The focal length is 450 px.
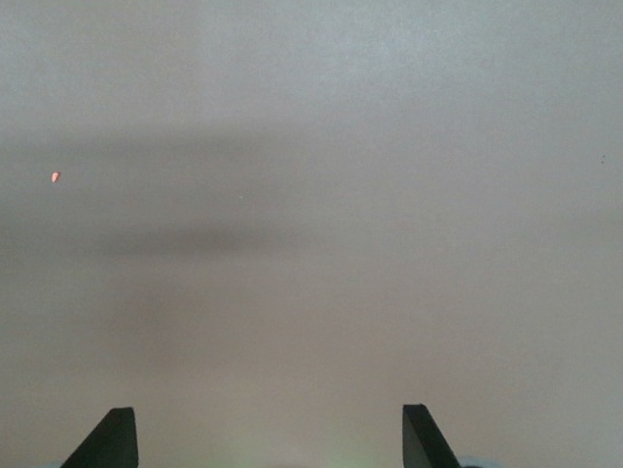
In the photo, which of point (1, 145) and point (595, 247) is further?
point (595, 247)

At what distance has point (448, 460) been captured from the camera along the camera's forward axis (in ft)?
0.375

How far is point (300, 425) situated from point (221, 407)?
0.386 ft

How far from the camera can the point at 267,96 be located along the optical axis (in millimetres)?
505

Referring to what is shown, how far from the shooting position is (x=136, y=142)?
0.515m

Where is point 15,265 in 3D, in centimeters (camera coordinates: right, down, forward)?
(-37.3, 3.9, 55.5)

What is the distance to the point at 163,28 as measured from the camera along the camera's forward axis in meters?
0.480

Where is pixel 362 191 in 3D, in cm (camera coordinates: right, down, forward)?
(6.1, -5.0, 54.2)

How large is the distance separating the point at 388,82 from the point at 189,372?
45.0 cm

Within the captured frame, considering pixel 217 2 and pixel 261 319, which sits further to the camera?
pixel 261 319

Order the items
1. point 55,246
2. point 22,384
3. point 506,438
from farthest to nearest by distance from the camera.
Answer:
point 506,438 > point 22,384 > point 55,246

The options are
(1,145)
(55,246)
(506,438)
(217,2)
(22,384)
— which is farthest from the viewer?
(506,438)

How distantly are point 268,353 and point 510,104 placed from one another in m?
0.427

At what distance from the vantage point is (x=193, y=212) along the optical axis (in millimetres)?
543

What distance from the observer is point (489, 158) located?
536mm

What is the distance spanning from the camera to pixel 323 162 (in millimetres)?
530

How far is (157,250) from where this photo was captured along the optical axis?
0.556m

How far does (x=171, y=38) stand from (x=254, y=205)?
0.662 ft

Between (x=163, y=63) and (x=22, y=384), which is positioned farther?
(x=22, y=384)

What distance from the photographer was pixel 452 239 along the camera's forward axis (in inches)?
22.23

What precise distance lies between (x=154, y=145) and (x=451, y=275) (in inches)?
15.57

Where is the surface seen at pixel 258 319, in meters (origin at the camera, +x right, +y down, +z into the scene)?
(-0.069, 0.113, 0.590)

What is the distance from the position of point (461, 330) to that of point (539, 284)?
0.115 m
